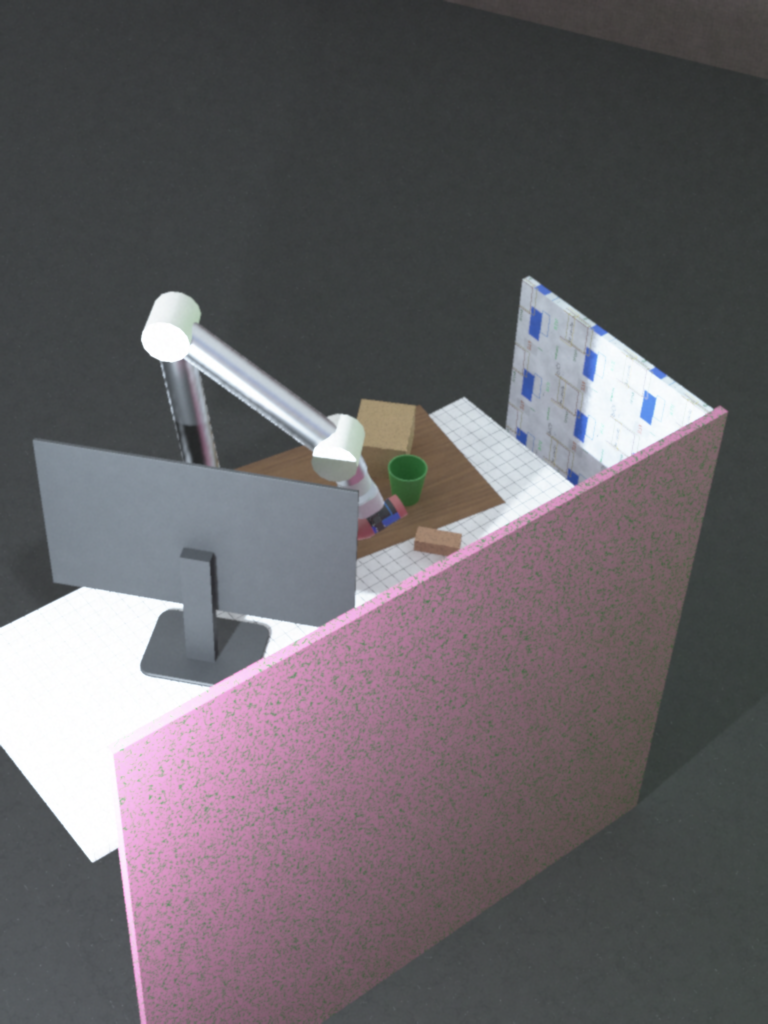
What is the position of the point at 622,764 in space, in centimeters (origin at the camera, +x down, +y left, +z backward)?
(56.0, -52.9, -373.1)

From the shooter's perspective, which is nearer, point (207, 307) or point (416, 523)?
point (416, 523)

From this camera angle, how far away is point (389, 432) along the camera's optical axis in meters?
3.535

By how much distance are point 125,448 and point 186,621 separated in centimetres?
174.4

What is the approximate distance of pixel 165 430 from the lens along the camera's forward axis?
481.8 cm

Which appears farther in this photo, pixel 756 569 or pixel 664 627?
pixel 756 569

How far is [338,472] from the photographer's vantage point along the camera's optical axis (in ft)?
9.647

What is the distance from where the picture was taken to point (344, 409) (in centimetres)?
491.1

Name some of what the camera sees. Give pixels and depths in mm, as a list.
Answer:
- box (385, 434): 3530 mm

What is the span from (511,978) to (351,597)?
3.540ft

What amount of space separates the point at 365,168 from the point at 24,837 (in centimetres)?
290.1

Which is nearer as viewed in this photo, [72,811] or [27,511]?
[72,811]

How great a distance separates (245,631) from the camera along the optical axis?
126.77 inches

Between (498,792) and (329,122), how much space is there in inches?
130.85

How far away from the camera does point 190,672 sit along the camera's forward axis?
314.2cm

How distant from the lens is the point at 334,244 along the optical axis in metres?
5.506

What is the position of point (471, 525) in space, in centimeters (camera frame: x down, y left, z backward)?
(2.8, -18.0, -346.5)

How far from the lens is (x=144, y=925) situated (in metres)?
2.816
